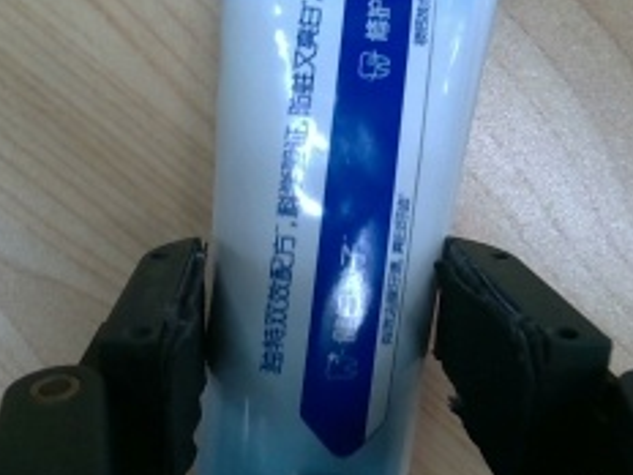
The camera is separated from the spot at column 369, row 102 by 8 centimetres.
The distance between the camera and the spot at column 620, row 438 comes out to 6 centimetres.
Of the two, the spot at column 244, row 167 and the spot at column 96, row 186, the one nearest the camera is the spot at column 244, row 167.
The spot at column 530, row 222 and the spot at column 241, row 126 differ in depth, and the closer of them is the spot at column 241, row 126.
Judging by eye, the spot at column 604, row 181 is 12 centimetres from the camera.
